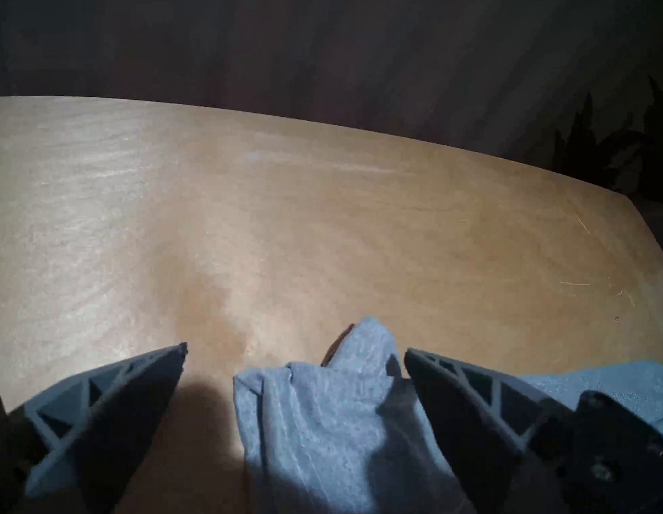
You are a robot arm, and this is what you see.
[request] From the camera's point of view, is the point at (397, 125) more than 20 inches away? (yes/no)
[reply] yes
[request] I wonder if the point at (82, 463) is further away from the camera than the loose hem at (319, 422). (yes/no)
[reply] no
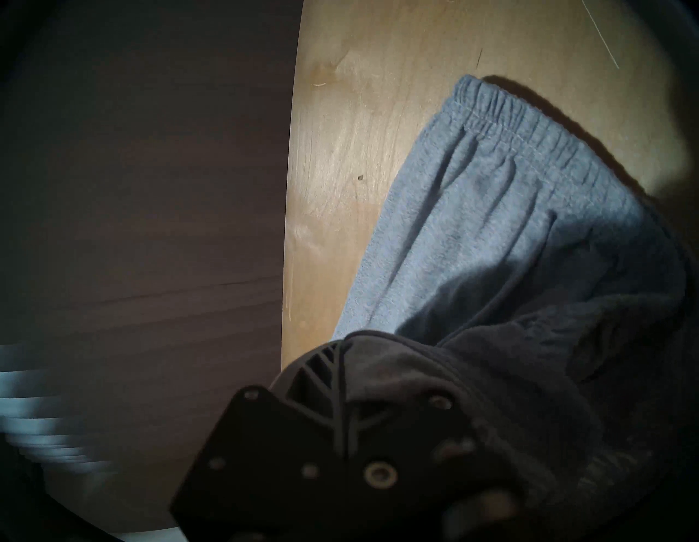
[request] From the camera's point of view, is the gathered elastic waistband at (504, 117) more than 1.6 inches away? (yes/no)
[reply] yes
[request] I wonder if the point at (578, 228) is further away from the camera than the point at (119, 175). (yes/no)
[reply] no
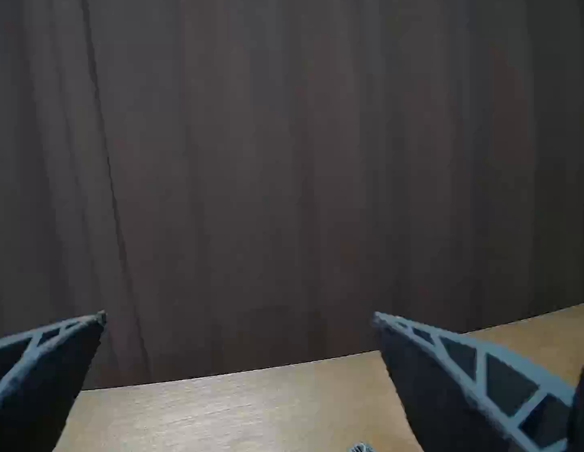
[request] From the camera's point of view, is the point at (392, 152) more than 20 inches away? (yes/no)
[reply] yes
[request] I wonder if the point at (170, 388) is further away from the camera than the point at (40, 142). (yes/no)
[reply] no
